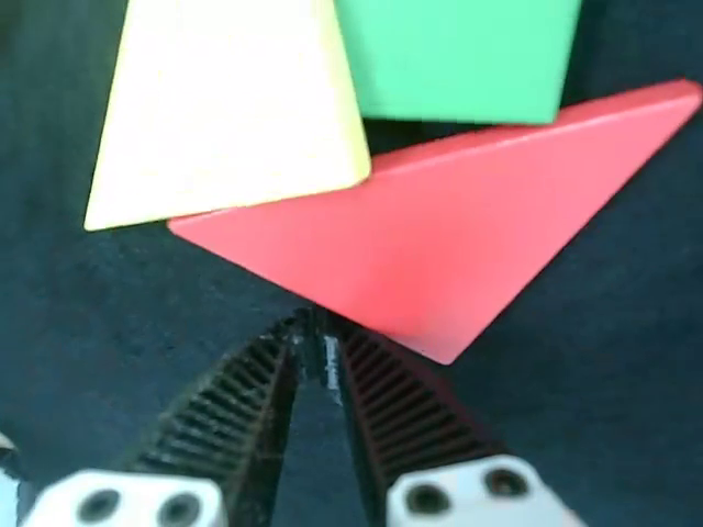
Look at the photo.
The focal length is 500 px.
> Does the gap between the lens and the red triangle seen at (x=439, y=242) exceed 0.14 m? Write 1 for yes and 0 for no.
0
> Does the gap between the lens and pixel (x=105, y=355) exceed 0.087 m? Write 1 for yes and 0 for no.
1
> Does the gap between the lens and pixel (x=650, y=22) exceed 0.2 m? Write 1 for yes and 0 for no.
0
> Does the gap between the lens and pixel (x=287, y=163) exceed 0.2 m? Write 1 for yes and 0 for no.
0
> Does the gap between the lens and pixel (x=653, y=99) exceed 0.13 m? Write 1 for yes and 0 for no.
0
